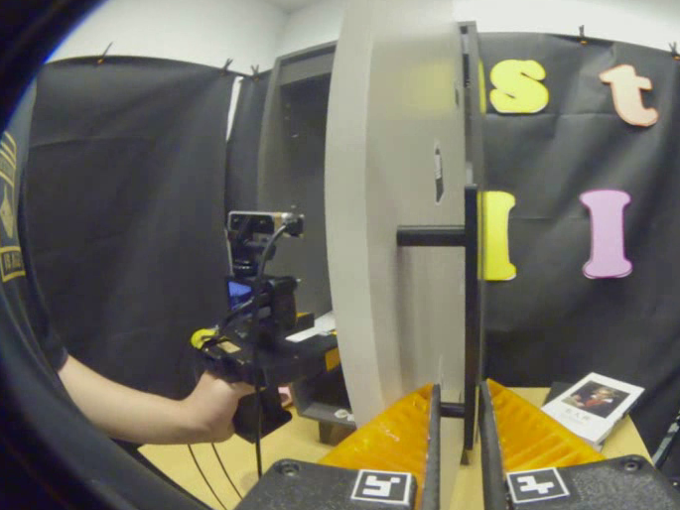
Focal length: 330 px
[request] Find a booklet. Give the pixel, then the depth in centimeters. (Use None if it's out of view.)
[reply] (594,406), 41 cm
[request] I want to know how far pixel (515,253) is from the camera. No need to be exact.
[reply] 79 cm
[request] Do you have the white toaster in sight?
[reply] no
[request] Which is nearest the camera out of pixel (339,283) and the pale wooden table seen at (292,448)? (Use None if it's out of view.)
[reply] pixel (339,283)
